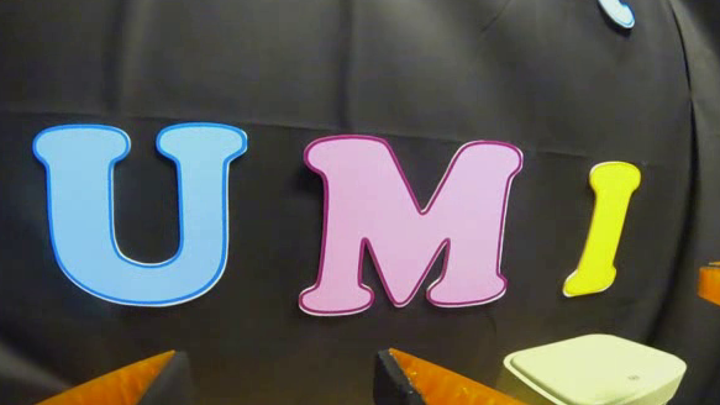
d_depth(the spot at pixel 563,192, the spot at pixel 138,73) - 6 inches
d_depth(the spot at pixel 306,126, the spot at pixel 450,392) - 17 inches
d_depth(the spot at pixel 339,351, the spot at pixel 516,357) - 7 inches
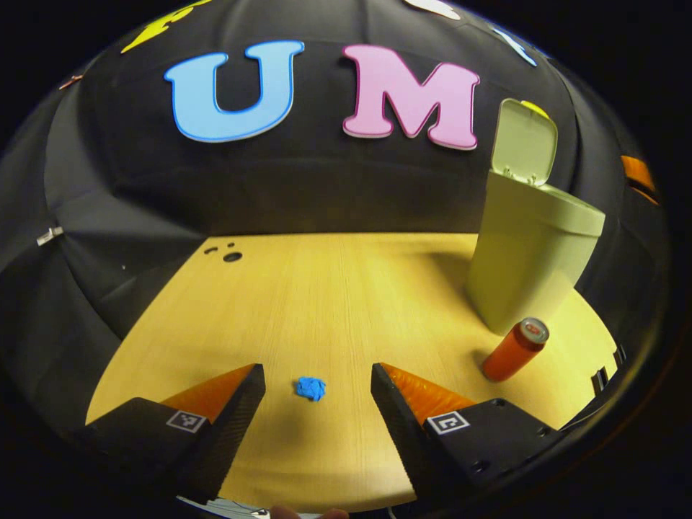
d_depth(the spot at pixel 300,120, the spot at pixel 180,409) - 13 inches
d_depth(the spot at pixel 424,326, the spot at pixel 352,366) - 3 inches
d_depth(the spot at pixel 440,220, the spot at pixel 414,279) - 6 inches
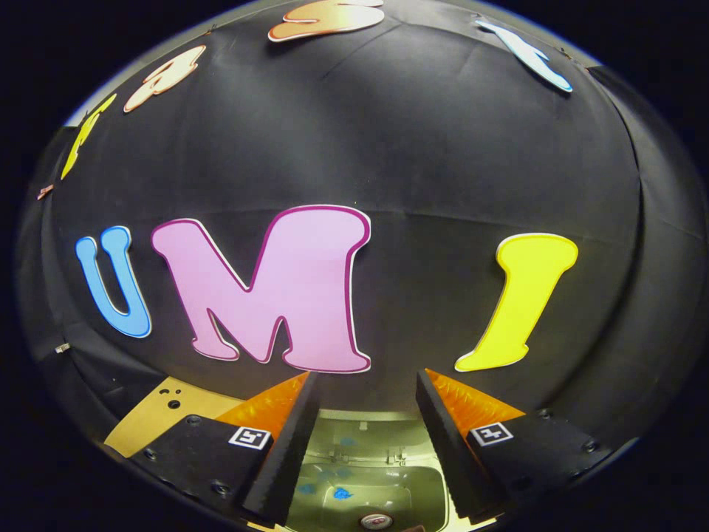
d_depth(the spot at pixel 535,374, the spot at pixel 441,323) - 2 inches
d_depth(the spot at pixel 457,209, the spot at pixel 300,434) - 7 inches
